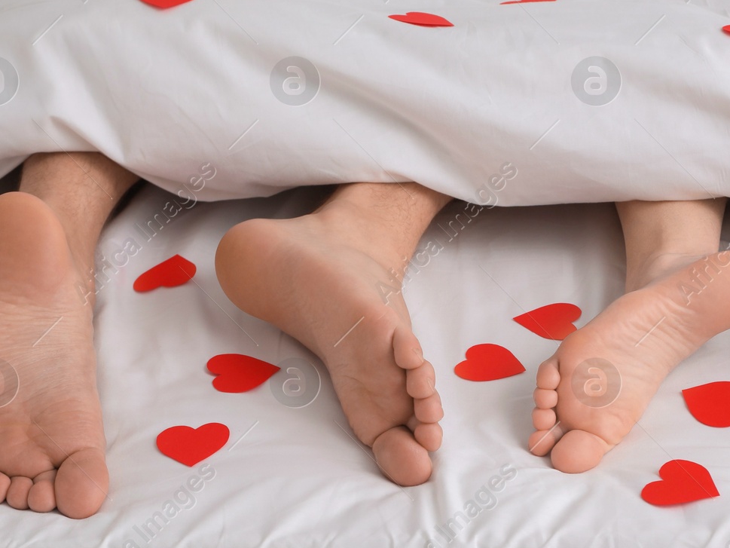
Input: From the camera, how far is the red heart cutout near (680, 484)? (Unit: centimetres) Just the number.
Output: 92.3
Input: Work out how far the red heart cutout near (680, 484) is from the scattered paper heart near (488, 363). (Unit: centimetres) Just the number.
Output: 20.2
